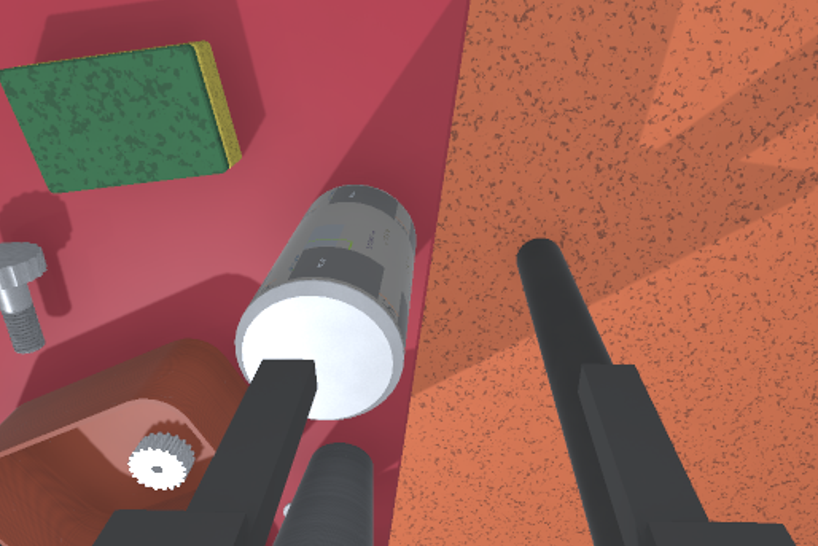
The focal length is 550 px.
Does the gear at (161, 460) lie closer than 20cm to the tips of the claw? No
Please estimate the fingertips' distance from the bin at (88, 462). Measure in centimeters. 37.8
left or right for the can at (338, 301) left
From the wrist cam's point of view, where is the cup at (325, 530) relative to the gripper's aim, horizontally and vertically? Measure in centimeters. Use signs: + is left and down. +7.0, +19.1
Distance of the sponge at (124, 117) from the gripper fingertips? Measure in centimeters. 22.1
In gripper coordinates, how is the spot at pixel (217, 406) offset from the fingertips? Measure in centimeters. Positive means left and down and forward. +13.9, +13.8, +14.1
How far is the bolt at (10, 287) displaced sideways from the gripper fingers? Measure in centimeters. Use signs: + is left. +23.9
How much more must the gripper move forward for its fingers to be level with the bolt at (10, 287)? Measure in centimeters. 14.2
